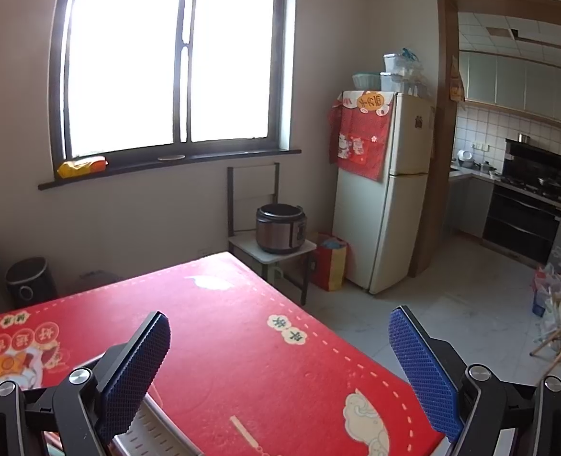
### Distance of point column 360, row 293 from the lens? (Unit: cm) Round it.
Approximately 202 centimetres.

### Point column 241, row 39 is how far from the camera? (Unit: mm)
Roughly 1559 millimetres.

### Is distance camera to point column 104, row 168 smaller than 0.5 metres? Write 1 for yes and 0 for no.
0

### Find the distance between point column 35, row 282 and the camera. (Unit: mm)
Approximately 919 millimetres.

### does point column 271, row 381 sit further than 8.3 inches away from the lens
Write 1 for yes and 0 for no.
1

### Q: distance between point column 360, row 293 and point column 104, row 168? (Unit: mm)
Best guess: 1787 millimetres.

